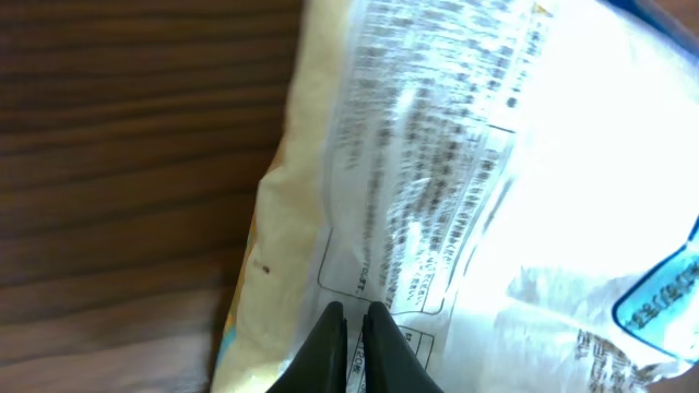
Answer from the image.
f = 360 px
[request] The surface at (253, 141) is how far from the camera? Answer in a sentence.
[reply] Seen from the camera, the surface at (253, 141) lies at a depth of 110 mm.
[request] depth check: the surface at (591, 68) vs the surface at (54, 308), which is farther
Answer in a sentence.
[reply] Seen from the camera, of the surface at (591, 68) and the surface at (54, 308) the further one is the surface at (591, 68).
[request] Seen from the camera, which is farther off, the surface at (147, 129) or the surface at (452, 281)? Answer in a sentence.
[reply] Between the surface at (147, 129) and the surface at (452, 281), the greater distance from the camera belongs to the surface at (452, 281).
